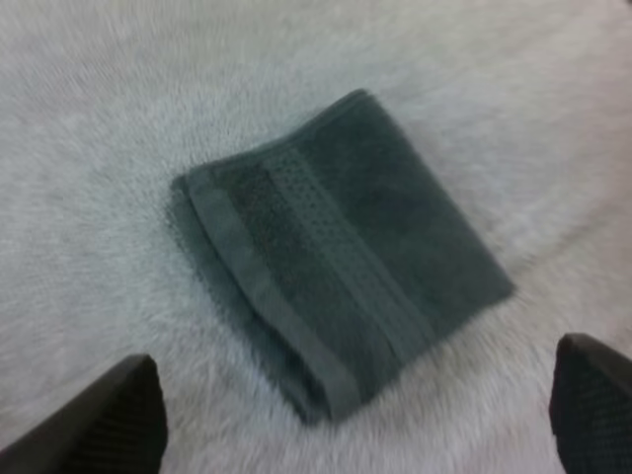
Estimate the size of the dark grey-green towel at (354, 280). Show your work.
Actual size ≈ 14.0 cm
Opposite edges: (258, 148), (412, 359)
Size in the image = √((412 - 258)² + (359 - 148)²) = 261 px
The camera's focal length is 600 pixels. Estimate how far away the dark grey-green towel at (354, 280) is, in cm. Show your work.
Distance = focal length × actual size / size in the image = 600 × 14.0 / 261 = 32.2 cm
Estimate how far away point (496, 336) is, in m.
0.341
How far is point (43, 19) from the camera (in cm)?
32.4
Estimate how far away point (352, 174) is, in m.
0.343
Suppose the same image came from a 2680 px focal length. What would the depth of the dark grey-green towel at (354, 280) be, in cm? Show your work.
Distance = focal length × actual size / size in the image = 2680 × 14.0 / 261 = 143.8 cm
